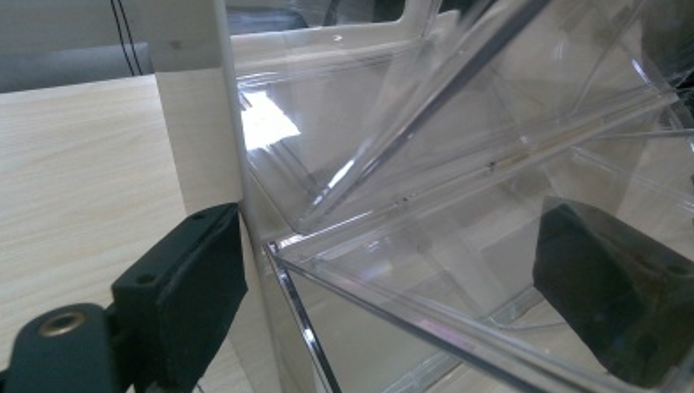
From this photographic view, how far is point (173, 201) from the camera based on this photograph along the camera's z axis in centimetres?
27.3

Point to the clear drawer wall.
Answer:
[437, 319]

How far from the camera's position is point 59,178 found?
0.28m

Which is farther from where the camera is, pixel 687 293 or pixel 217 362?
pixel 217 362

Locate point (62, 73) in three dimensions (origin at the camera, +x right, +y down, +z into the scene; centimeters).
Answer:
(-93.5, -40.5, 126.4)

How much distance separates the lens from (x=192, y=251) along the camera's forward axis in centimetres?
7.6

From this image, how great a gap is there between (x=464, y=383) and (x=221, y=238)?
0.18 m

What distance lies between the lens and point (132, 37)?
1.30m

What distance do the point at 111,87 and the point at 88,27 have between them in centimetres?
114.7

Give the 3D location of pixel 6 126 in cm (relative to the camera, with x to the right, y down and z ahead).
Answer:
(-27.4, -5.7, 31.0)

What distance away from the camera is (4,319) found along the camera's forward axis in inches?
7.80

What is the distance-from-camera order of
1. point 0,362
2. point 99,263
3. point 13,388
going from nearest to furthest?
point 13,388 → point 0,362 → point 99,263

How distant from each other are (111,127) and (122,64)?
1238 millimetres

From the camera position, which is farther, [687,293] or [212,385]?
[212,385]

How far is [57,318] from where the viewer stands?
62 millimetres

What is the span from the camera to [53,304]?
207mm

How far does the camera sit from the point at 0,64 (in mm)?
1209
